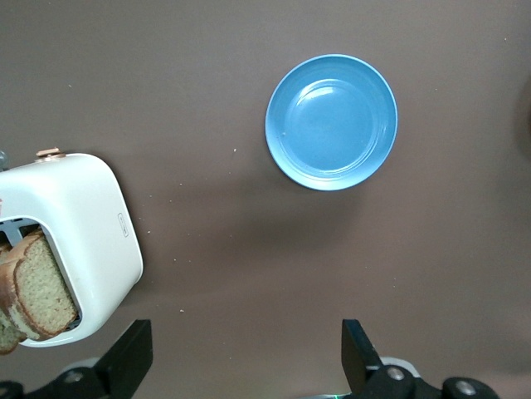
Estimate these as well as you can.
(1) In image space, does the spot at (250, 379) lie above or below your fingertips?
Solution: Below
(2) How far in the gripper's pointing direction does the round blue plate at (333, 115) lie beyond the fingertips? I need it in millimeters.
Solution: 344 millimeters
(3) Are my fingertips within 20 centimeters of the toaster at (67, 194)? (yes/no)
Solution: No
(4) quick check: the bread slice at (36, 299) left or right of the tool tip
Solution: Left
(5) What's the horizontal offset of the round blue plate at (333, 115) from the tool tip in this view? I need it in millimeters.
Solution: Right: 109 millimeters
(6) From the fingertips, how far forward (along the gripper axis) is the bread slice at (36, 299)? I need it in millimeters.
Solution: 166 millimeters
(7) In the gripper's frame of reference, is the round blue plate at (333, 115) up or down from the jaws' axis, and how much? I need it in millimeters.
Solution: Up: 166 millimeters
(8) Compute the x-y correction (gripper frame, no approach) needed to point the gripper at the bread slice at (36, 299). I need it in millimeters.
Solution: Left: 234 millimeters / down: 54 millimeters
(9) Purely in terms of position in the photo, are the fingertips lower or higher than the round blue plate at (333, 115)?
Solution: Lower
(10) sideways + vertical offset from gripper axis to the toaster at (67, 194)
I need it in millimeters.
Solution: Left: 227 millimeters / up: 53 millimeters
